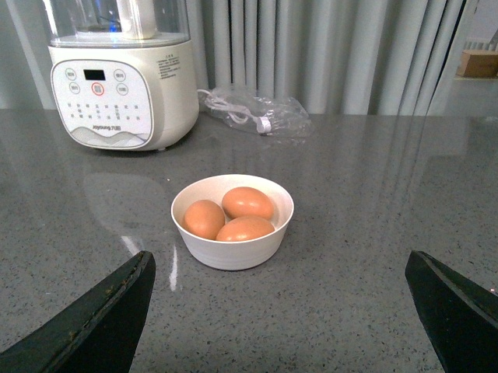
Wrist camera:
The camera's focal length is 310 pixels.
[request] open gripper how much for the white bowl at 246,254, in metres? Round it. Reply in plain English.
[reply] The white bowl at 246,254 measures 0.11 m across.
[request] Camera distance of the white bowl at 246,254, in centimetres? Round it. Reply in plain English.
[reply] The z-distance from the camera to the white bowl at 246,254 is 27 cm.
